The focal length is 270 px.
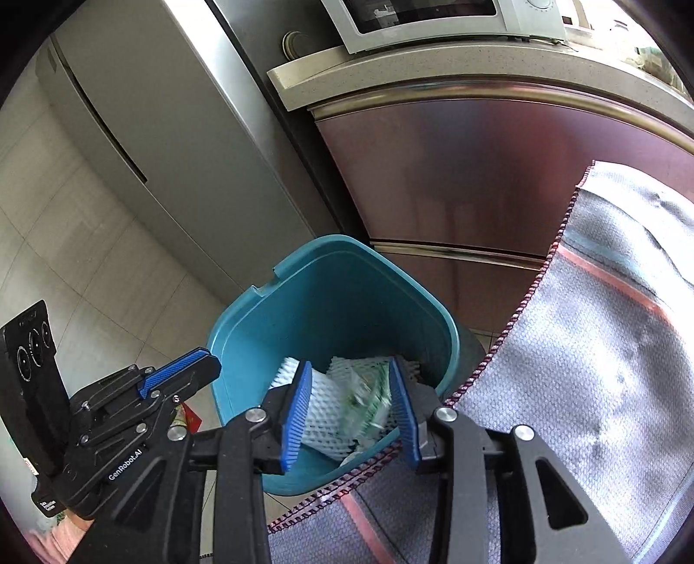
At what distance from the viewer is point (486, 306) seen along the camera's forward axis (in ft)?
1.883

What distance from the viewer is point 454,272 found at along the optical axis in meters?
0.527

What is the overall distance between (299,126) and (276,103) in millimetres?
64

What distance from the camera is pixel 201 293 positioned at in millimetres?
1241

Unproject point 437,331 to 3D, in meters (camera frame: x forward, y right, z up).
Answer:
(0.185, 0.063, -0.022)

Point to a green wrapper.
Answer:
(369, 404)

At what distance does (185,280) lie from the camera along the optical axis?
3.776 ft

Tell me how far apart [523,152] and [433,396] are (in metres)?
0.361

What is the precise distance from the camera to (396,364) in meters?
0.111

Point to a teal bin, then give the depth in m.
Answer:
[243,313], 0.257 m

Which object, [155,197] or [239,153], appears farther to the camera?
[155,197]

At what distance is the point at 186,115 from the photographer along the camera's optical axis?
0.305 m

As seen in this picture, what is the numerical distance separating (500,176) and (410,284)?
27.7cm

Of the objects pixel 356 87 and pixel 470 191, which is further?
pixel 470 191

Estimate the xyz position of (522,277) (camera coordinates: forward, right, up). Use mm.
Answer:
(444, 340, 47)

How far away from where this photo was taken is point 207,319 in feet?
4.260

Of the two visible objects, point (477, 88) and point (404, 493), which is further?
point (477, 88)

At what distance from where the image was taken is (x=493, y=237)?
0.421 m

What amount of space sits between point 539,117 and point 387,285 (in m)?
0.298
